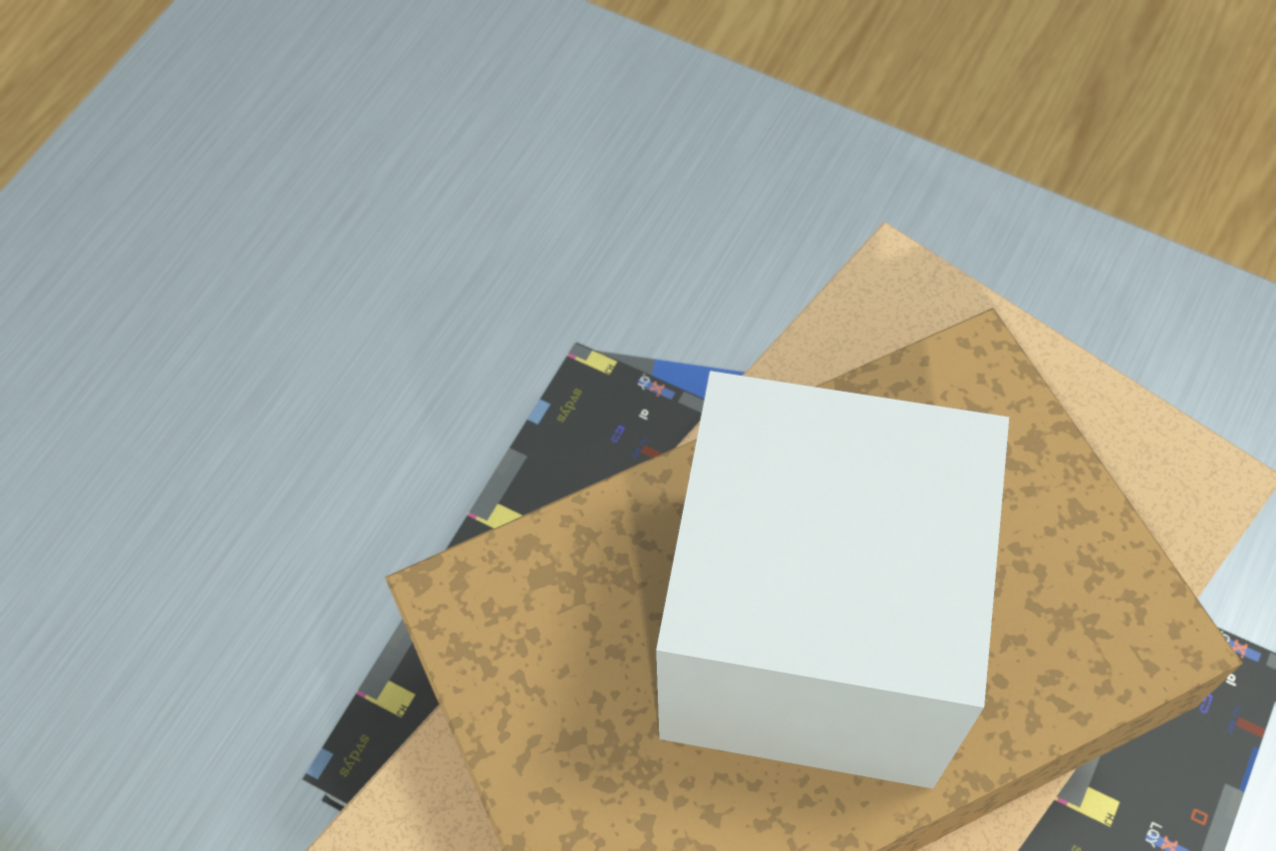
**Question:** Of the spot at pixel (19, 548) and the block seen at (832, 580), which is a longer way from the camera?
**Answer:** spot at pixel (19, 548)

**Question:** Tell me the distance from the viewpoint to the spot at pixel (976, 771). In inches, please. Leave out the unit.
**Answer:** 11.1

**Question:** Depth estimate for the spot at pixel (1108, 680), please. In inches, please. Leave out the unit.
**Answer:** 11.4

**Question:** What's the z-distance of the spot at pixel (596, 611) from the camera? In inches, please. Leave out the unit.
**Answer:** 11.8

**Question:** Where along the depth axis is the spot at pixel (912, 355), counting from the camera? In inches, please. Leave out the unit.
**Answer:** 12.8

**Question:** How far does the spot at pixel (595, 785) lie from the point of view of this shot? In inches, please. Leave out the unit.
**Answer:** 11.1

